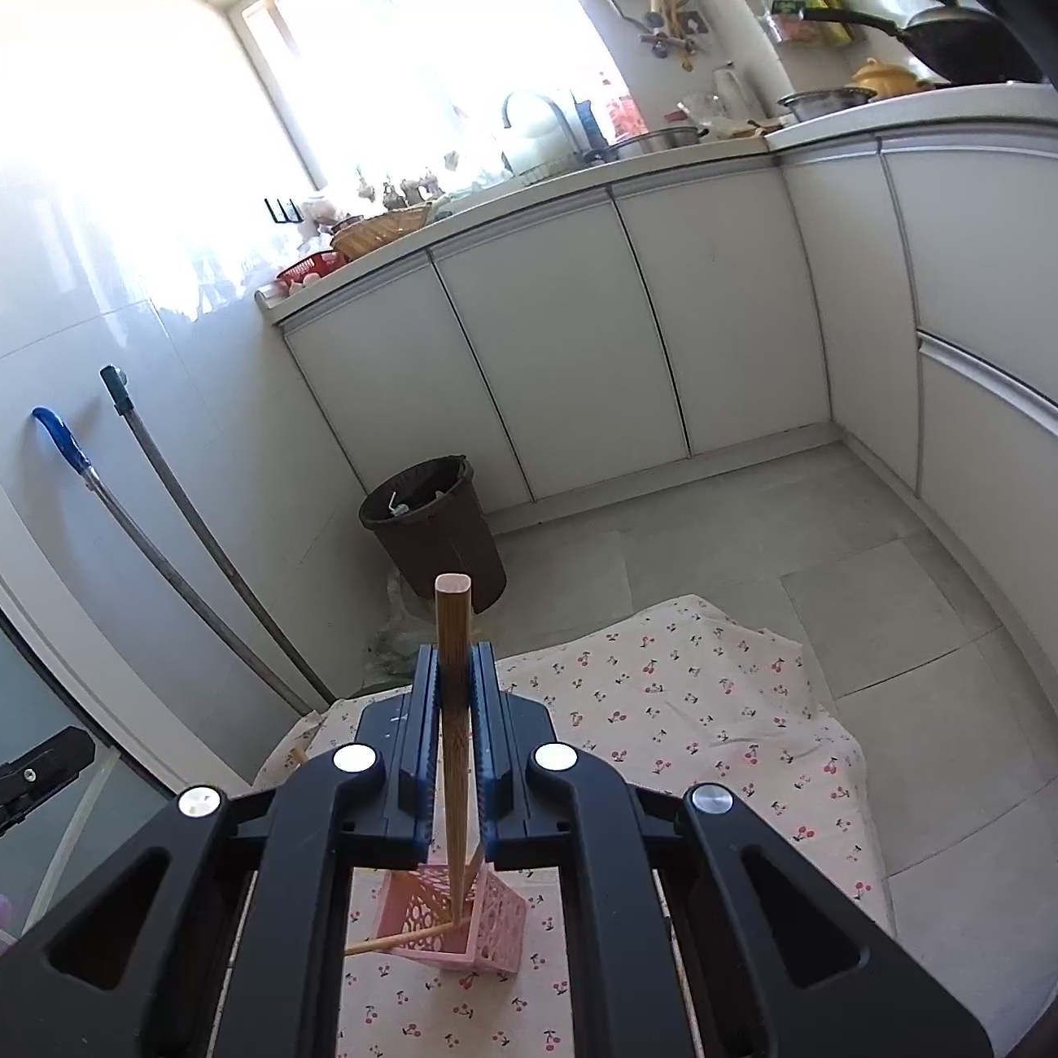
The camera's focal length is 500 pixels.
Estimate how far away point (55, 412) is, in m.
0.514
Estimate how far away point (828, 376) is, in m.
0.907
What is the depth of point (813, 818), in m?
0.271
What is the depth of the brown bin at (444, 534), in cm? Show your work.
True size ≈ 21.3 cm
Edges: (390, 556), (486, 525)
Size in pixels = sqrt((486 - 390)^2 + (556 - 525)^2) = 101 px
Depth = focal length * true size / size in pixels = 500 * 21.3 / 101 = 105.4 cm
